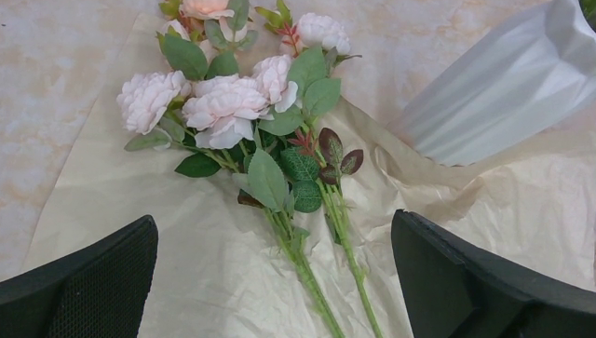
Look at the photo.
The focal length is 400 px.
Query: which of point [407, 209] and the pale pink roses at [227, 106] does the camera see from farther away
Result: point [407, 209]
